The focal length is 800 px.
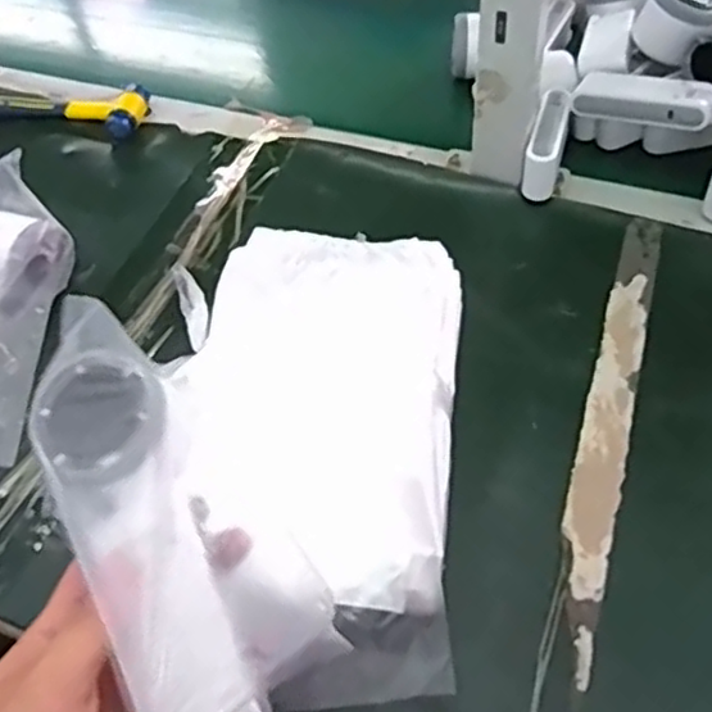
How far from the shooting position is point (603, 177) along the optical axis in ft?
2.079

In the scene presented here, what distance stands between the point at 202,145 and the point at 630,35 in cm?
37.6

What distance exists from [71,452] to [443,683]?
0.652 feet

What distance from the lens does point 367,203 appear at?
601 mm

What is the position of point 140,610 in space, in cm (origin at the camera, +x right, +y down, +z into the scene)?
(-7.9, 9.2, 31.3)

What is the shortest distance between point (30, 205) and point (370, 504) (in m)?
0.319

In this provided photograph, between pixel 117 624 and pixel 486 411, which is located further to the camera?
pixel 486 411

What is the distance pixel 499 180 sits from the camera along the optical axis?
24.19 inches

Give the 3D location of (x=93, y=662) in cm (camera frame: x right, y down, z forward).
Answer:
(-9.6, 11.0, 31.1)

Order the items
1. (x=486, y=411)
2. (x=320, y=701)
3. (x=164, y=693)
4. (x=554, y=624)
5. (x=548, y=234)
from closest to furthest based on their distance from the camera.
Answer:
(x=164, y=693)
(x=320, y=701)
(x=554, y=624)
(x=486, y=411)
(x=548, y=234)

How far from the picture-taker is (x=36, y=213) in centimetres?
55.3

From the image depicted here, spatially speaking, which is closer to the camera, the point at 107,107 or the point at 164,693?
the point at 164,693

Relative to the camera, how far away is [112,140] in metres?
0.684

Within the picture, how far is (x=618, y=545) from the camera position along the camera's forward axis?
45.0 centimetres

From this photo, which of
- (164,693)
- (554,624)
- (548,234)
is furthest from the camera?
(548,234)

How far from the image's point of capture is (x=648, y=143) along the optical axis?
2.120 feet

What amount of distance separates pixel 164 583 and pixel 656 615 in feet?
0.828

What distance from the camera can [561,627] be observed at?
0.427 m

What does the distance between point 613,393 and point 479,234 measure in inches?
6.06

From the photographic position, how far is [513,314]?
21.43 inches

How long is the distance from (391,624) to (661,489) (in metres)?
0.178

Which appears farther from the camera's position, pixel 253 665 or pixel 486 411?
pixel 486 411

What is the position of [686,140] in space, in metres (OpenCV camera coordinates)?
(0.269, -0.176, 0.635)
